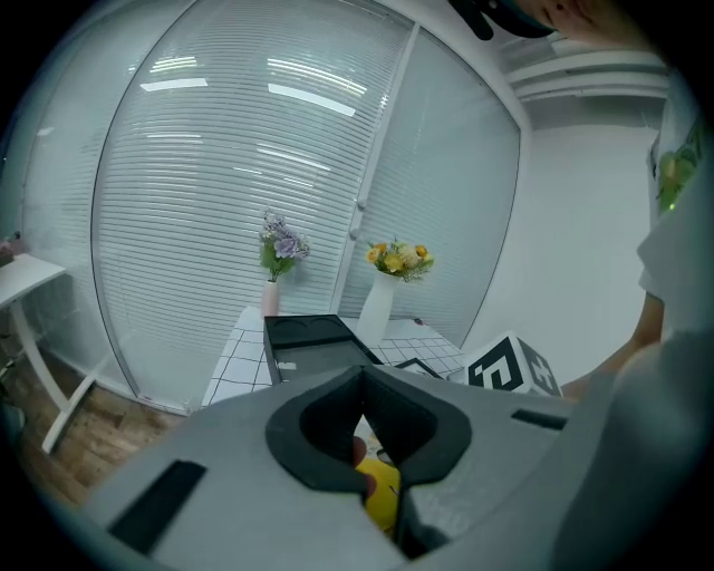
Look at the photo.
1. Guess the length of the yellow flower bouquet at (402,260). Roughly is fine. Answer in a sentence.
I'd guess 19 cm.
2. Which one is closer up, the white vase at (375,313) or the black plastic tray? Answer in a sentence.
The black plastic tray is nearer the lens.
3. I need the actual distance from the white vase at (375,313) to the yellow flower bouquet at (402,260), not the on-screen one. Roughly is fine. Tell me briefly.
~18 cm
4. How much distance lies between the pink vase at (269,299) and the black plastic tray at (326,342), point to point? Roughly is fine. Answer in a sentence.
I get 25 cm.
